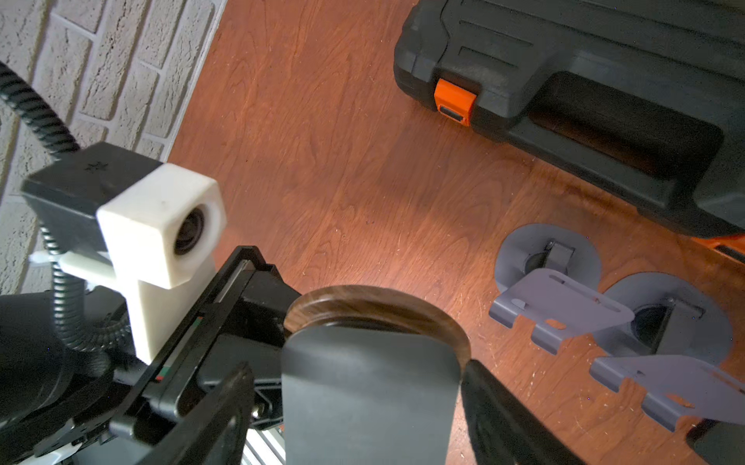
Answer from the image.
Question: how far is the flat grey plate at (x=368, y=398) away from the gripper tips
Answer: 9 mm.

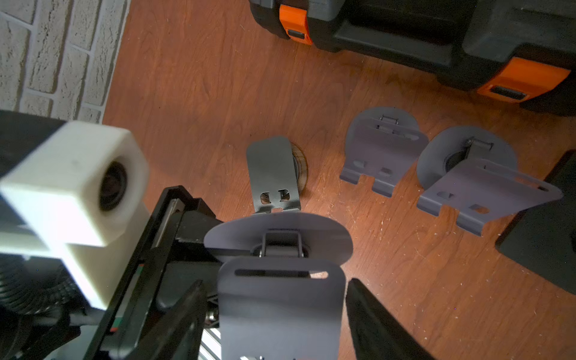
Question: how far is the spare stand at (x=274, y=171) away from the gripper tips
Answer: 196 mm.

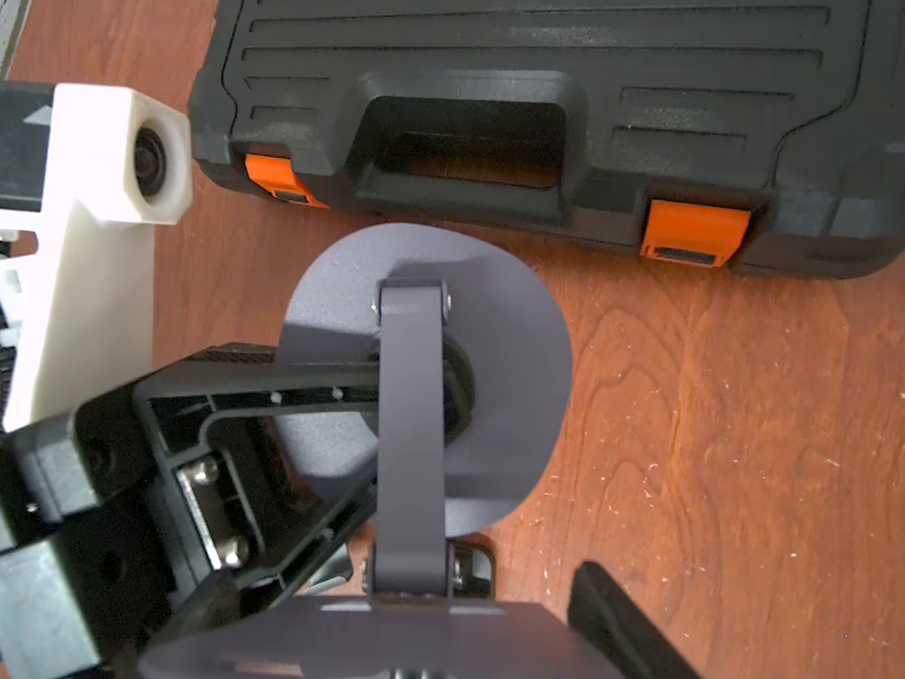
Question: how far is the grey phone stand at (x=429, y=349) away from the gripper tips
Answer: 48 mm.

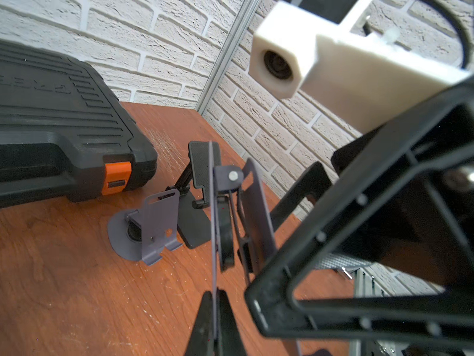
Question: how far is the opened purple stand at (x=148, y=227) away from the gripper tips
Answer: 170 mm.

